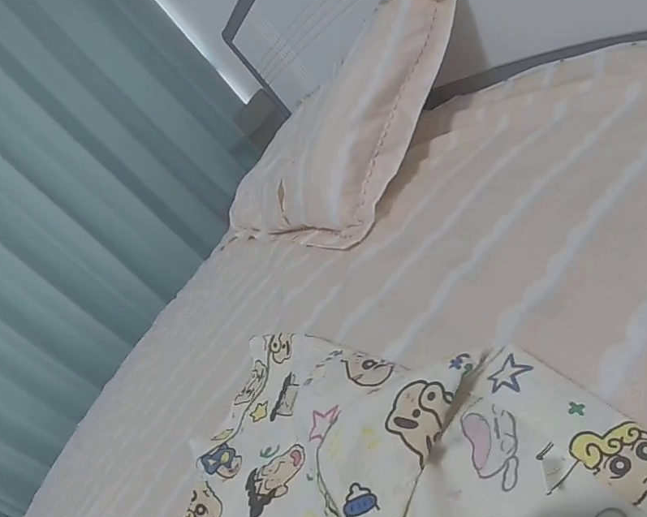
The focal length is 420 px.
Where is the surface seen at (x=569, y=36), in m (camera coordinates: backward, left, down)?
(-0.509, -0.302, -0.324)

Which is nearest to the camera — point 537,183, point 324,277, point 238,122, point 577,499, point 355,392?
point 577,499

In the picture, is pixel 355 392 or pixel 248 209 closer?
pixel 355 392

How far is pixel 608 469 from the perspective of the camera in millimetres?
124

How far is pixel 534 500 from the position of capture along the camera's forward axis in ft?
0.443

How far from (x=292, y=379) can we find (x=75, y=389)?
4.725ft

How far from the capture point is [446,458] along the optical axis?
0.185 metres

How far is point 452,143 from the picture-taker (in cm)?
55.7

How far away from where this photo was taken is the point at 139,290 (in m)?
1.534

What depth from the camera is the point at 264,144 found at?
1.625 m

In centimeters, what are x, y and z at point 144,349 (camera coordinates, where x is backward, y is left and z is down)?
(-106.8, 46.4, 20.5)

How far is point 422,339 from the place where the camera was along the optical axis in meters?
0.281

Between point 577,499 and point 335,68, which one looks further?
point 335,68

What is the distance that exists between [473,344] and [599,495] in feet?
0.426

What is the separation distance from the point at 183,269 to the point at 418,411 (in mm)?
1515

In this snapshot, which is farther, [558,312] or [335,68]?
[335,68]

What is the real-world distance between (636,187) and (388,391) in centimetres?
22.7

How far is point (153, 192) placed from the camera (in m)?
1.570

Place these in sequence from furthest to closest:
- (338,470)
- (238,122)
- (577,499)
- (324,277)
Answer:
(238,122), (324,277), (338,470), (577,499)

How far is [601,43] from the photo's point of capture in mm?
469

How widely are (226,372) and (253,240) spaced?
44.5 centimetres

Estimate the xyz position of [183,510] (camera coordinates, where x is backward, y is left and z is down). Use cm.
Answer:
(-34.3, 14.2, 21.7)

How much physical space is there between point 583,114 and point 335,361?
354 mm
